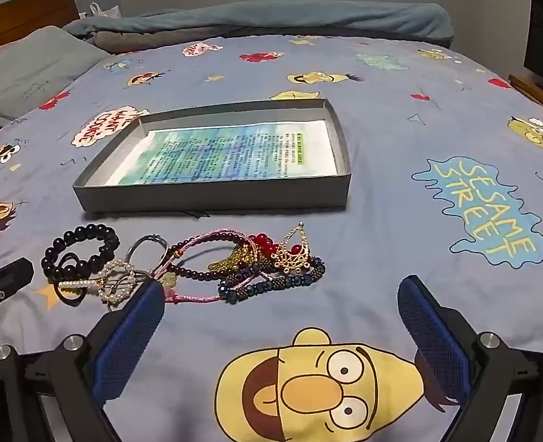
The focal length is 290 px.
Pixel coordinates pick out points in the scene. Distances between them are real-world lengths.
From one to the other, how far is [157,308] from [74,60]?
127.9cm

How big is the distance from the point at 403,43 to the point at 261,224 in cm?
104.6

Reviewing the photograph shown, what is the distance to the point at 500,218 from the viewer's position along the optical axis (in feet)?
0.76

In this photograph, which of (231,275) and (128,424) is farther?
(231,275)

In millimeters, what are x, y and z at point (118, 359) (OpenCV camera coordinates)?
(-46, 42, 72)

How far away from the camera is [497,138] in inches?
13.49

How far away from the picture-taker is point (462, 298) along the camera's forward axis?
182 millimetres

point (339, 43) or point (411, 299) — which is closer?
point (411, 299)

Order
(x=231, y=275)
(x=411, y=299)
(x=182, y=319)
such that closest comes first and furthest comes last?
(x=411, y=299), (x=182, y=319), (x=231, y=275)

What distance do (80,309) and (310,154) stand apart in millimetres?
293

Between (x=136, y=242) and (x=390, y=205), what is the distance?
24.3 cm

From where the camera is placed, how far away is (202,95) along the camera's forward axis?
535 mm

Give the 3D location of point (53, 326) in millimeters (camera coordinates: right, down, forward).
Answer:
(-188, 95, 188)

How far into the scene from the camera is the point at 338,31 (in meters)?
0.98

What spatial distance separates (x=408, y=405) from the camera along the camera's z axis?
13.9 centimetres

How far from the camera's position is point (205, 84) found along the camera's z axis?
0.59 metres

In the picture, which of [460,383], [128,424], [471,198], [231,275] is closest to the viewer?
[460,383]

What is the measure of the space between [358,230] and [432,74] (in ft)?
1.95

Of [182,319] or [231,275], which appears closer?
[182,319]

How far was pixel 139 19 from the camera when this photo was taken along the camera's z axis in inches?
40.36

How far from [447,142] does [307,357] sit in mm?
337

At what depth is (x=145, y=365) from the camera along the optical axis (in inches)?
6.65

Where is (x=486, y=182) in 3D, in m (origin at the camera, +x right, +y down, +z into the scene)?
(0.249, -0.040, 0.269)
